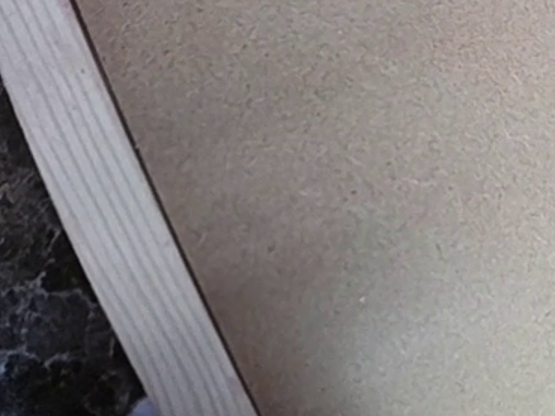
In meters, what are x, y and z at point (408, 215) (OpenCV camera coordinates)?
(0.025, 0.001, 0.096)

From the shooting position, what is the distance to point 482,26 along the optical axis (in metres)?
0.097

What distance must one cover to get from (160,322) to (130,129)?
0.033 m

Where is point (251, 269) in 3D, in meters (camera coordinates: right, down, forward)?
(-0.004, 0.011, 0.090)

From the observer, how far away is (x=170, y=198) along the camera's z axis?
0.087m

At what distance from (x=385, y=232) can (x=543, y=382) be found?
0.186ft

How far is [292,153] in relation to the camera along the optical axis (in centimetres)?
9.2

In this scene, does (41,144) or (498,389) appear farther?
(498,389)

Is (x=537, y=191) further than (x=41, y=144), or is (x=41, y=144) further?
(x=537, y=191)

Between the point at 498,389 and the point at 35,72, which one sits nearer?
the point at 35,72

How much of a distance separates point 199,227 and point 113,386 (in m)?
0.037

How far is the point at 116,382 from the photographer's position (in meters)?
0.094

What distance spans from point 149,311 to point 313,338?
0.031m

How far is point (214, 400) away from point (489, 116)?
0.076m

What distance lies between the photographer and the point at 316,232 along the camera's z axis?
3.64 inches

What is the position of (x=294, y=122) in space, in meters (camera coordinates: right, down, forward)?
(0.003, -0.015, 0.092)

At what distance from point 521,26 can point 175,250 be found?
0.086m

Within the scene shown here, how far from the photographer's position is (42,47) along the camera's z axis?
0.073 meters

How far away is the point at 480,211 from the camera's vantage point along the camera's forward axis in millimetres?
99

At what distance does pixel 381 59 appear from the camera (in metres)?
0.094

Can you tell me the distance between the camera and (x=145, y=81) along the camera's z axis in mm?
85
